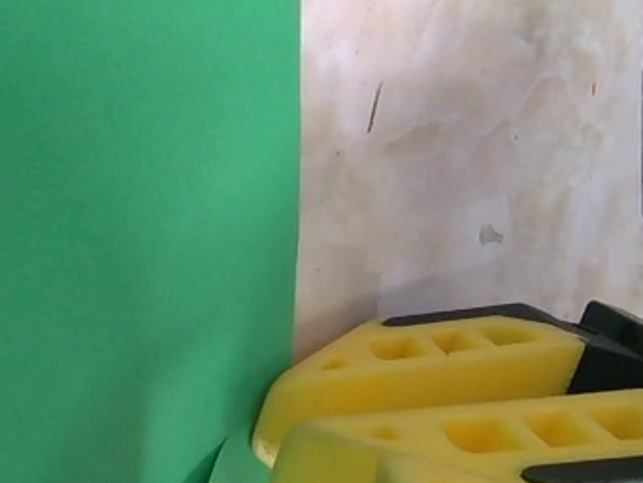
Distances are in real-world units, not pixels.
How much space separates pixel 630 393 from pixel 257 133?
0.071 metres

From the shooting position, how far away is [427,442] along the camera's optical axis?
0.107 meters

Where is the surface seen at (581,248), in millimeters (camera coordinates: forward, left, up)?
(263, -88, -2)

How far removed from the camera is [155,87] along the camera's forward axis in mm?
99

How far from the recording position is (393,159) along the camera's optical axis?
164 mm

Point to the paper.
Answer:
(27, 138)

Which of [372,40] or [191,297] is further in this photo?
[372,40]

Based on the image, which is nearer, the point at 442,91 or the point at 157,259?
the point at 157,259

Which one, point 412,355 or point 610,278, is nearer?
point 412,355

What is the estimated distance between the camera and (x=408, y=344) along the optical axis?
0.144 m

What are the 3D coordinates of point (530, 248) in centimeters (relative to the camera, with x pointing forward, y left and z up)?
(22.9, -6.2, -0.2)

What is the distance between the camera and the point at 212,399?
4.65 inches

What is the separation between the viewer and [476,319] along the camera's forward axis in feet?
0.500

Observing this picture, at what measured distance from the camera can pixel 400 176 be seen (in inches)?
6.57

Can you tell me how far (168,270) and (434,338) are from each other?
0.201ft

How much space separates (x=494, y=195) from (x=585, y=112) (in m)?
0.060

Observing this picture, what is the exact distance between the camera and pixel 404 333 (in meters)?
0.148

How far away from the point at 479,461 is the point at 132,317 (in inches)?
1.96
